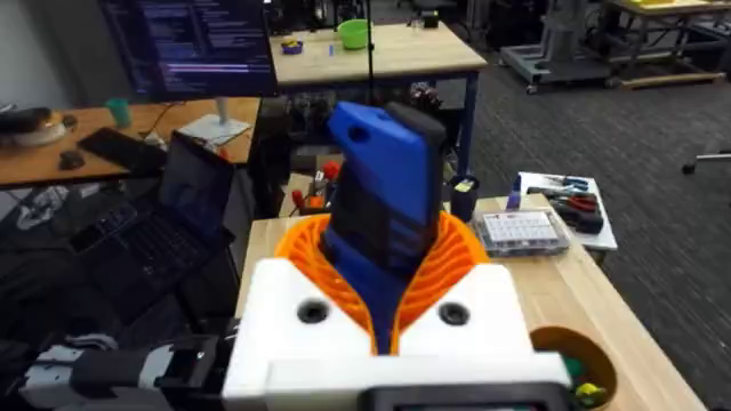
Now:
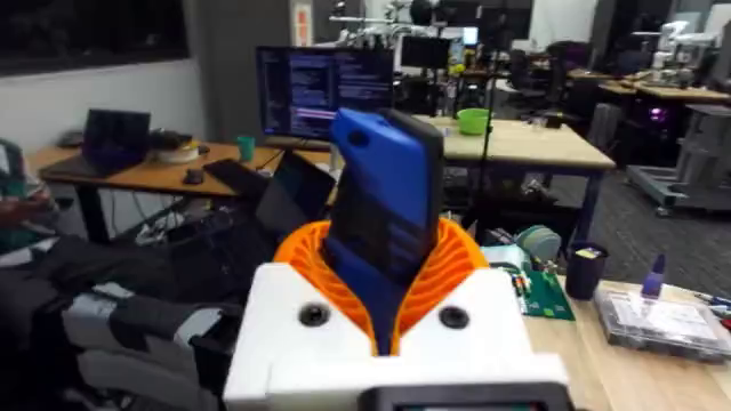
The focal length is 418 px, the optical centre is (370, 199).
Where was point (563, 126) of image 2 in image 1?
[440, 24]
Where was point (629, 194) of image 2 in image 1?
[504, 76]
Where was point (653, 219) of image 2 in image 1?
[525, 97]
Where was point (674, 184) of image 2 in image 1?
[539, 61]
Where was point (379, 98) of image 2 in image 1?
[257, 45]
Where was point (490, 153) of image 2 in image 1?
[376, 71]
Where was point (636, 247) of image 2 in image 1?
[513, 128]
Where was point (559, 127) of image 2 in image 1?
[436, 26]
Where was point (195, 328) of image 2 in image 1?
[155, 370]
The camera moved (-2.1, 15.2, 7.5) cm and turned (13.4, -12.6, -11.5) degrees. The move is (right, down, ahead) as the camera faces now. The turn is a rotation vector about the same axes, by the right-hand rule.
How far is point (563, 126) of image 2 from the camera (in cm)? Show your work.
Match in image 1: (440, 24)
Lens distortion: small
Corrected for the turn = (440, 24) rotated by (-13.4, 12.6, 11.5) degrees = (557, 148)
Disparity in y = 148 - 126 = 22 px
Pixels from centre = 148 - 199 = -51 px
Depth = (focal length × move down - pixels from centre × move ahead) / disparity = (418 × 15.2 - (-51) × 7.5) / 22 = (6353.6 - (-382.5)) / 22 = 6736.1 / 22 = 306.2 cm
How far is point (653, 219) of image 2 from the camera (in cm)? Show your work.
Match in image 1: (525, 97)
Lens distortion: small
Corrected for the turn = (525, 97) rotated by (-13.4, 12.6, 11.5) degrees = (645, 236)
Disparity in y = 236 - 219 = 17 px
Pixels from centre = 236 - 199 = 37 px
Depth = (focal length × move down - pixels from centre × move ahead) / disparity = (418 × 15.2 - 37 × 7.5) / 17 = (6353.6 - 277.5) / 17 = 6076.1 / 17 = 357.4 cm
